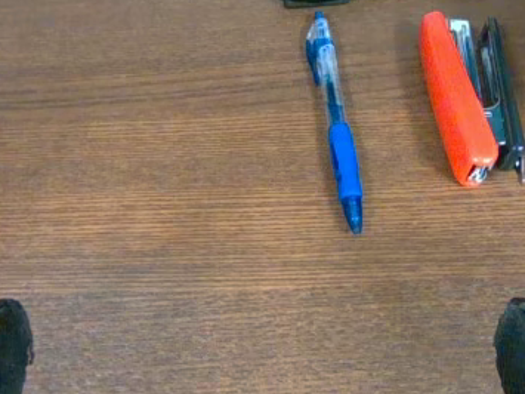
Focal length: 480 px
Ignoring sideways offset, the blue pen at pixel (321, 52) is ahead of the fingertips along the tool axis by 8in.
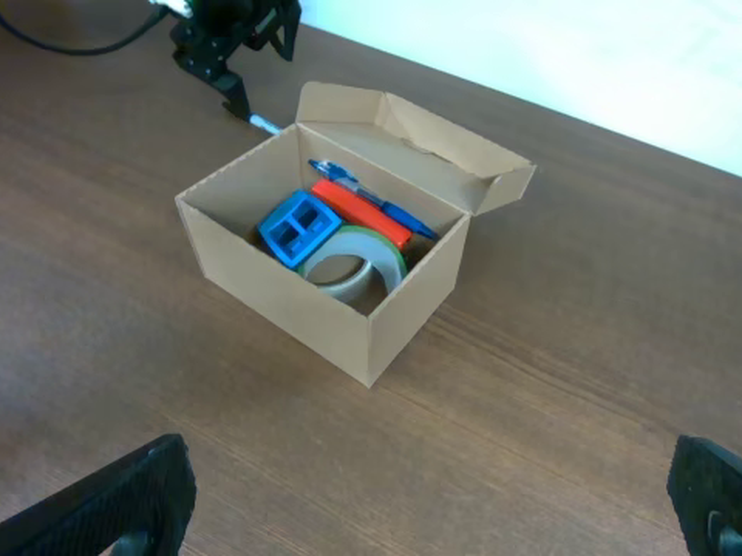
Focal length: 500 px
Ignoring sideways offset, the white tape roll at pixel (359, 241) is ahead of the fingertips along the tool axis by 13in.
